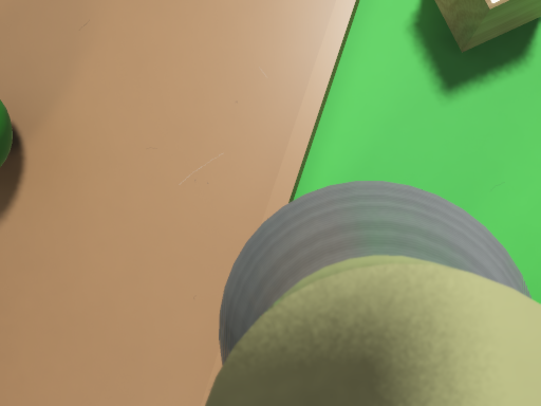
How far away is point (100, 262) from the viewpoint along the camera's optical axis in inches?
7.14

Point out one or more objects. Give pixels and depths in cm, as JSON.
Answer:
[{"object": "bottle", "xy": [376, 308], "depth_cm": 2.7}, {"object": "tray", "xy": [145, 182], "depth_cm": 18.1}]

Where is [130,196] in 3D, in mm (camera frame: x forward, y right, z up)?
(182, -65, 3)

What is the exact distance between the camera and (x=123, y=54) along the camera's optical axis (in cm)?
18.9

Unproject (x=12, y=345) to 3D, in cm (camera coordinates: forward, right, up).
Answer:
(18.6, -12.2, -6.7)

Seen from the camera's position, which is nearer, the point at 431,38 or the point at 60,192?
the point at 431,38

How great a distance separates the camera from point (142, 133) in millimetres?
183

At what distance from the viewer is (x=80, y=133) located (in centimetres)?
18.9

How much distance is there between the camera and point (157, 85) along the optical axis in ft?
0.604

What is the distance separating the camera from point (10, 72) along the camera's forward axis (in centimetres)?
19.9

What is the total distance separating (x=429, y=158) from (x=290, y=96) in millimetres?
64

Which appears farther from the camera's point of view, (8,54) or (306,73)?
(8,54)

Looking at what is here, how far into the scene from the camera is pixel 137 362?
6.86 inches

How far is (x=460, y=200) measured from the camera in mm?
159

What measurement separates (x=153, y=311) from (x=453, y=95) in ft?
0.518

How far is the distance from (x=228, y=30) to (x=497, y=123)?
0.400 feet

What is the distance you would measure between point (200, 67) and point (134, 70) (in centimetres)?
3.3

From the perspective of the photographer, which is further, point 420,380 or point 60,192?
point 60,192
